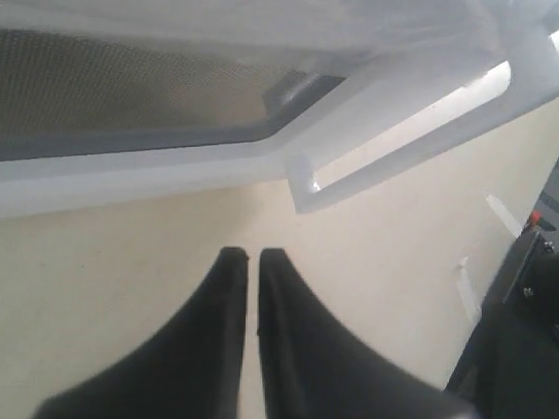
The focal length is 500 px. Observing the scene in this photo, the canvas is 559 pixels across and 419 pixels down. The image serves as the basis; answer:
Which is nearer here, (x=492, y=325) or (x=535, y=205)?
(x=492, y=325)

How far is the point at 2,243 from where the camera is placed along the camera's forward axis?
0.294 m

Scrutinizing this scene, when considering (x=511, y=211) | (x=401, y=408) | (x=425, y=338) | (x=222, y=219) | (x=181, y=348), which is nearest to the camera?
(x=401, y=408)

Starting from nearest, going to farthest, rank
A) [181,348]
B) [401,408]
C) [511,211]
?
[401,408], [181,348], [511,211]

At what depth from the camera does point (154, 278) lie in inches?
13.17

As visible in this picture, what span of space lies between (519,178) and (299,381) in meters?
0.607

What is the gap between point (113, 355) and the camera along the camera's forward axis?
1.007 feet

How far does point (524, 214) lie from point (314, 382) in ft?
1.923

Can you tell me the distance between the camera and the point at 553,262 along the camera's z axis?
0.498m

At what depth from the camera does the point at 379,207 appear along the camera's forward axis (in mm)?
476

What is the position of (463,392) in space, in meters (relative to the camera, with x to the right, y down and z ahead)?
(0.153, 0.151, 0.440)

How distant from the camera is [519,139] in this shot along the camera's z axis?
62.9 cm

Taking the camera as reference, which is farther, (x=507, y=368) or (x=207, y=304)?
(x=507, y=368)

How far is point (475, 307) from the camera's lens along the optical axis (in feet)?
1.618

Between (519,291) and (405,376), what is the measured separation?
482mm

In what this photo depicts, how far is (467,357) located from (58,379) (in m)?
0.336

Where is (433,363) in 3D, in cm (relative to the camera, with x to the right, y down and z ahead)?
(12.9, 12.9, 44.4)

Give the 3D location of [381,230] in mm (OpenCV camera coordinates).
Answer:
(93, 19, 467)

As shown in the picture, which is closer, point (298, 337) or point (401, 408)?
point (401, 408)

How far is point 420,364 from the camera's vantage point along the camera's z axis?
43.8cm

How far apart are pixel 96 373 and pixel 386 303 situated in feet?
0.799

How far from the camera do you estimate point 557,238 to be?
1293 millimetres

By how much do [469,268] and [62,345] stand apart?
0.377 meters
